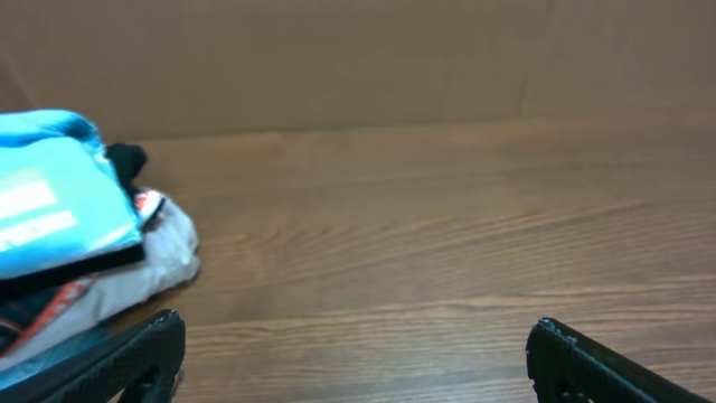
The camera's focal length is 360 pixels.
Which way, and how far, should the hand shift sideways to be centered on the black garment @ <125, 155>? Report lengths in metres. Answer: left 0.249
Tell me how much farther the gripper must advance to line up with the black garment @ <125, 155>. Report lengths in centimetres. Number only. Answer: 29.6
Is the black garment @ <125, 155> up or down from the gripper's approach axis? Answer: down
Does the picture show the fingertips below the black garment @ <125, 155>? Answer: yes
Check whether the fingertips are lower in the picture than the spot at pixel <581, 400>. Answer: no
